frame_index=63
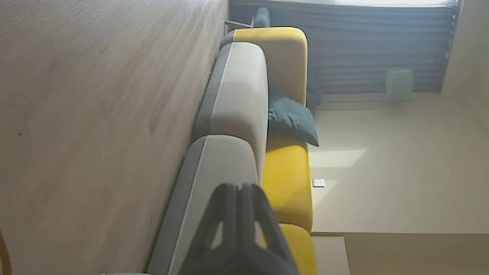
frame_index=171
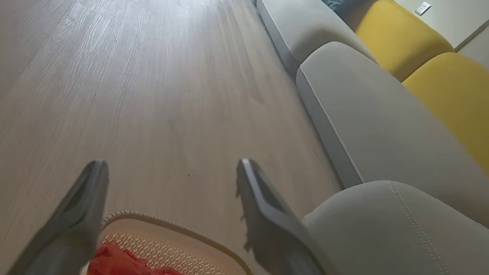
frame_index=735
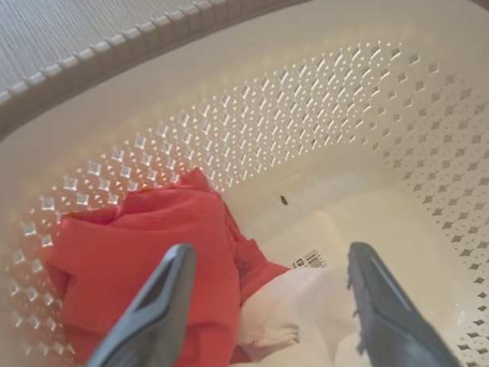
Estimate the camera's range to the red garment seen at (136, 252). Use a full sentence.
The range from the camera to the red garment seen at (136, 252) is 0.6ft.
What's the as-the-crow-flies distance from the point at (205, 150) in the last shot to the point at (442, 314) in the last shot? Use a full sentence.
The point at (442, 314) in the last shot lies at a distance from the point at (205, 150) in the last shot of about 0.7ft.
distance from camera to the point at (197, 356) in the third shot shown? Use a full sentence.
The point at (197, 356) in the third shot shown sits 0.6ft from the camera.
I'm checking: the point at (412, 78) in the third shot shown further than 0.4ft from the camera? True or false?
true
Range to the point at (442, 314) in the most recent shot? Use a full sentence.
The camera is separated from the point at (442, 314) in the most recent shot by 0.9ft.
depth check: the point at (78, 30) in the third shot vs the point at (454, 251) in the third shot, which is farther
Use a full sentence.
Of the point at (78, 30) in the third shot and the point at (454, 251) in the third shot, the one sitting further away is the point at (78, 30) in the third shot.
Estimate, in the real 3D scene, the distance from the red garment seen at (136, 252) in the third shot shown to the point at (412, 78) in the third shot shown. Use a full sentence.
Measured point to point, the red garment seen at (136, 252) in the third shot shown and the point at (412, 78) in the third shot shown are 0.6ft apart.
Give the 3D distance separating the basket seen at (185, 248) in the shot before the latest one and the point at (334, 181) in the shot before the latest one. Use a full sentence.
Going straight from the basket seen at (185, 248) in the shot before the latest one to the point at (334, 181) in the shot before the latest one covers 3.2ft.
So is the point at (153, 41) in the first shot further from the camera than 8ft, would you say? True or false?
false
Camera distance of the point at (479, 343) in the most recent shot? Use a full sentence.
The point at (479, 343) in the most recent shot sits 0.8ft from the camera.
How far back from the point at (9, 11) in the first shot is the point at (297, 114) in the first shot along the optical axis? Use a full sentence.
The depth gap between the point at (9, 11) in the first shot and the farther point at (297, 114) in the first shot is 7.4ft.
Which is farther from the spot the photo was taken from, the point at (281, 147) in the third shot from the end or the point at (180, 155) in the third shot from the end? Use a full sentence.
Of the point at (281, 147) in the third shot from the end and the point at (180, 155) in the third shot from the end, the camera is farther from the point at (281, 147) in the third shot from the end.
